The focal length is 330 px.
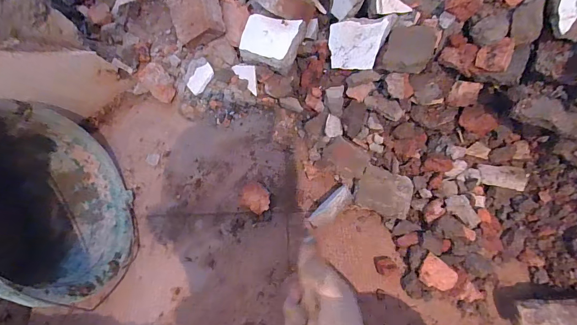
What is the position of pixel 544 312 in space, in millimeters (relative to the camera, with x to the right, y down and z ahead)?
(365, 213, 468)

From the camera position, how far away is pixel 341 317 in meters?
0.386

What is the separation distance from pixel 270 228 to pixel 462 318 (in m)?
0.334

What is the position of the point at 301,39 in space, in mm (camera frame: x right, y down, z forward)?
(23, -213, 571)

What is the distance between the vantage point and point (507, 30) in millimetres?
478

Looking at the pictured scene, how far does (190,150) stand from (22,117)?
9.48 inches

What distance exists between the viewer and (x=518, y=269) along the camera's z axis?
54.1 centimetres

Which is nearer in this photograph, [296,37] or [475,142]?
[296,37]

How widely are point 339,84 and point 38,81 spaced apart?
0.479m

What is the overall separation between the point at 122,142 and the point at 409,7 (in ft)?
1.783

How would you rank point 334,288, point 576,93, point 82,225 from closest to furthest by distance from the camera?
point 334,288, point 576,93, point 82,225

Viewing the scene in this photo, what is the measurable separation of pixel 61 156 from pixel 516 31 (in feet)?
2.350

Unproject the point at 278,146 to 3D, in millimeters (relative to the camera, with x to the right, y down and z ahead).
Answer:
(-18, -29, 602)

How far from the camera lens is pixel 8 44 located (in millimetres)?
435

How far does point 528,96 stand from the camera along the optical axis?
0.489m

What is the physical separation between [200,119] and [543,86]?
559 mm

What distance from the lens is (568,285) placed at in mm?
511

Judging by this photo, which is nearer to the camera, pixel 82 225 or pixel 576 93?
pixel 576 93

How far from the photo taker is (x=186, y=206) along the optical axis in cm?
56.5

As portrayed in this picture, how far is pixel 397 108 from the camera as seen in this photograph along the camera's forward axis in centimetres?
56.0

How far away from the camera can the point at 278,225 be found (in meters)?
0.558

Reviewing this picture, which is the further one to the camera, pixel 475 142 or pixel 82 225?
pixel 475 142

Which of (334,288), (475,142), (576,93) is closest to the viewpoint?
(334,288)
